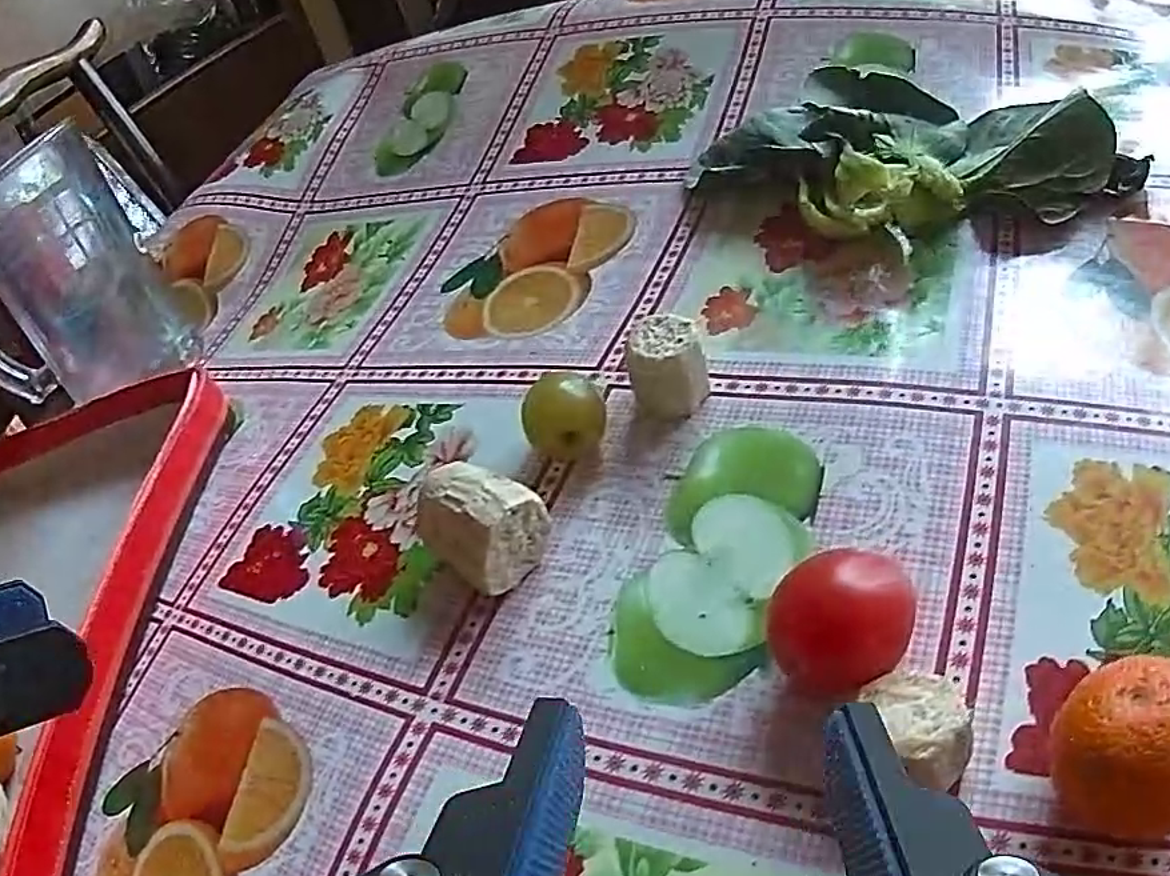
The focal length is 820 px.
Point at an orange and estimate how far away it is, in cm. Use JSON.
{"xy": [1143, 727], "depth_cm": 12.5}
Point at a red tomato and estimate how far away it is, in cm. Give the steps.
Pixel: (841, 619)
Edge pixels: (766, 622), (913, 622)
Size in the image = 913 − 766 = 147 px
Actual size ≈ 3.1 cm
Distance = focal length × actual size ÷ size in the image = 820 × 3.1 ÷ 147 = 17.3 cm
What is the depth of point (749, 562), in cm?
20.7
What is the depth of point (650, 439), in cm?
24.4
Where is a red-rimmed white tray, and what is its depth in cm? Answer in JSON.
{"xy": [76, 504], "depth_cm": 30.4}
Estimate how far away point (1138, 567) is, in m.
0.178
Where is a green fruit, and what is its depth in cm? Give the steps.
Pixel: (766, 463)
Edge pixels: (670, 495), (821, 463)
Size in the image = √((821 − 670)² + (495 − 463)²) = 154 px
Actual size ≈ 4.3 cm
Distance = focal length × actual size ÷ size in the image = 820 × 4.3 ÷ 154 = 22.9 cm
